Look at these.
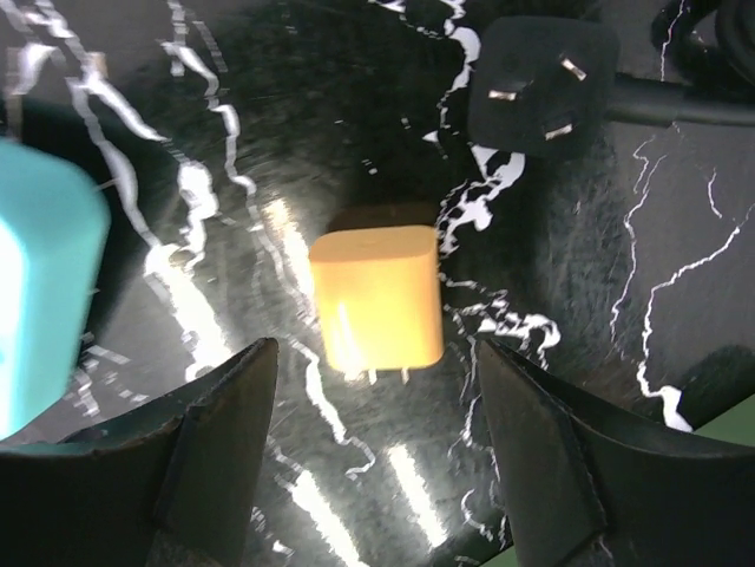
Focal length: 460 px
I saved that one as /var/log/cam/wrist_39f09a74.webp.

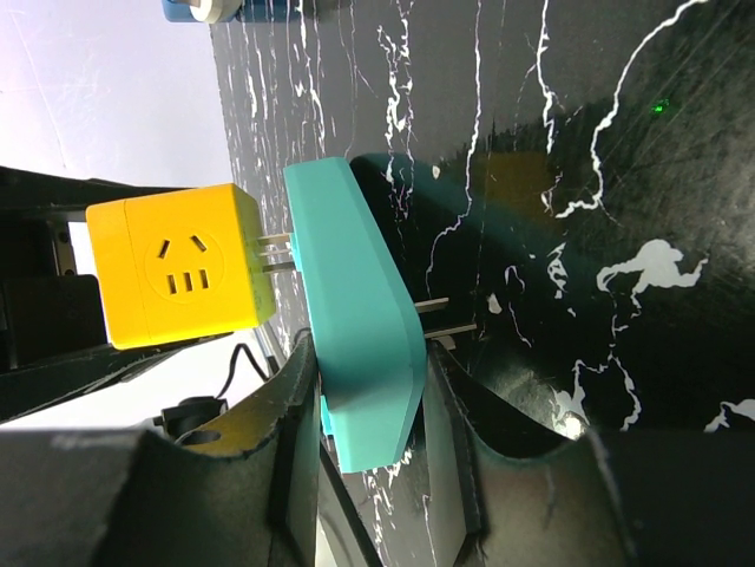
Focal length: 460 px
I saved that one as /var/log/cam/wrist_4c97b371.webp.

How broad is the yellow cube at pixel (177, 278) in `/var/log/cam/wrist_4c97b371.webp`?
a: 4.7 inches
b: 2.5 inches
b
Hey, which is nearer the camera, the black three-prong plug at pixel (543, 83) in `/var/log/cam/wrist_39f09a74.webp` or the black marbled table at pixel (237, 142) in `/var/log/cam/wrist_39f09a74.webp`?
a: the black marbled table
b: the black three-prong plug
b
